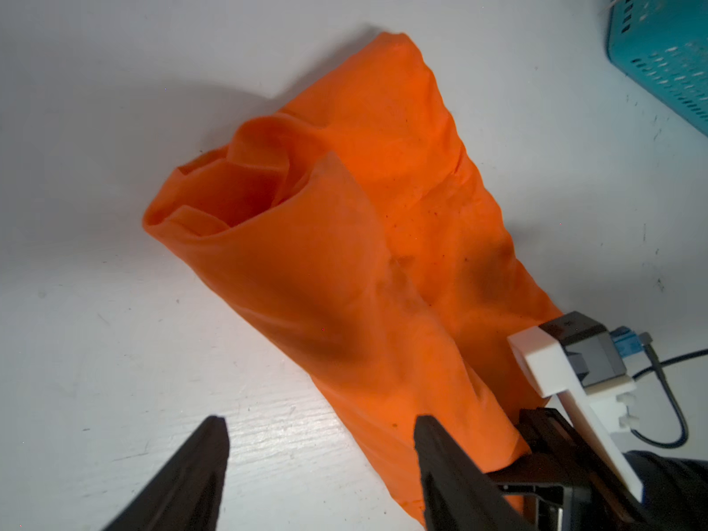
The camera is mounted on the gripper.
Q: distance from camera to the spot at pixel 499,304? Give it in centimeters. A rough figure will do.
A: 27cm.
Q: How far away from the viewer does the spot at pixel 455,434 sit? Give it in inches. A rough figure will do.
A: 7in.
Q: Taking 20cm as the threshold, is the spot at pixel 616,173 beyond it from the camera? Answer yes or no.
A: Yes.
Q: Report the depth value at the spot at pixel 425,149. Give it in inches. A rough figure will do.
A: 9in.
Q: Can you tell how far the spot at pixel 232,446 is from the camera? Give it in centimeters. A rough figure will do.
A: 19cm.
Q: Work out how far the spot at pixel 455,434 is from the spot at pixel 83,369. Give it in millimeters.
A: 215mm.
